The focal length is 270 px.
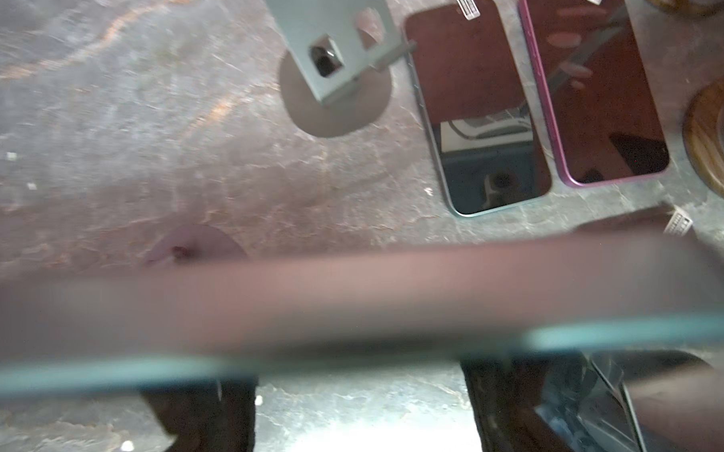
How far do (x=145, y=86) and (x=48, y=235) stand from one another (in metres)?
0.119

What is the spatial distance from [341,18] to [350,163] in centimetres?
8.0

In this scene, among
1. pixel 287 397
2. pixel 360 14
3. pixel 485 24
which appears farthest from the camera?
pixel 485 24

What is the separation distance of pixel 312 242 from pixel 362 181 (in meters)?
0.053

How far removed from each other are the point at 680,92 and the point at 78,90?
17.60 inches

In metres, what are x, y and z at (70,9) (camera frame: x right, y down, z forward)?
(-0.235, -0.163, 0.217)

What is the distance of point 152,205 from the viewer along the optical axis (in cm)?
19.2

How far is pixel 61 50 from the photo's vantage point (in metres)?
0.212

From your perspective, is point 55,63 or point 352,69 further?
point 55,63

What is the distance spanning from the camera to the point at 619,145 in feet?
0.586

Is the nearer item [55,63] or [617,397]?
[617,397]

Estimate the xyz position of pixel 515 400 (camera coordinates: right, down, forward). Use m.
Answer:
(0.041, 0.044, 0.073)

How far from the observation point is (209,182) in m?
0.193

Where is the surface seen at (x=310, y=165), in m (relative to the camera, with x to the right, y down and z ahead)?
(-0.037, -0.040, 0.192)

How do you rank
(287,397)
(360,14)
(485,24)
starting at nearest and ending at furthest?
(360,14) → (287,397) → (485,24)

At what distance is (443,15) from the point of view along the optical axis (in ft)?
0.640

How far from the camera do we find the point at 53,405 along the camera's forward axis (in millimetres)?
176

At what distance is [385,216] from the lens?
7.31 inches

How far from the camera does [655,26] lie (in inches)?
7.76

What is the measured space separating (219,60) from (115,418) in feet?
0.781

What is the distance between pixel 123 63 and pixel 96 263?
0.470 ft

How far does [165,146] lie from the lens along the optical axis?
19.8 centimetres
